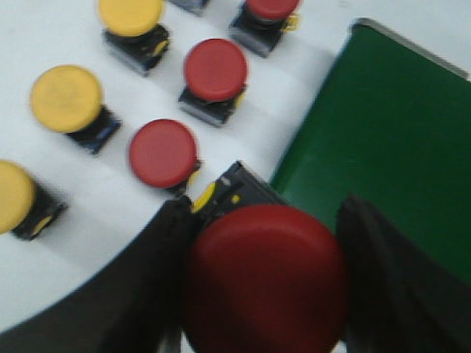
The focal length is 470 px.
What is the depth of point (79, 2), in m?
0.351
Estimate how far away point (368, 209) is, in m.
0.113
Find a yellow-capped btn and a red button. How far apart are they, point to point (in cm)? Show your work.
Yellow-capped btn: pixel (132, 2), depth ≈ 27.8 cm
Red button: pixel (216, 65), depth ≈ 27.7 cm
Difference in the image plane ≈ 6.1 cm
Depth difference = 27.8 - 27.7 = 0.1 cm
Distance = sqrt(difference in the image plane^2 + depth difference^2) = sqrt(6.1^2 + 0.1^2) = 6.1 cm
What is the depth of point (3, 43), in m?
0.336
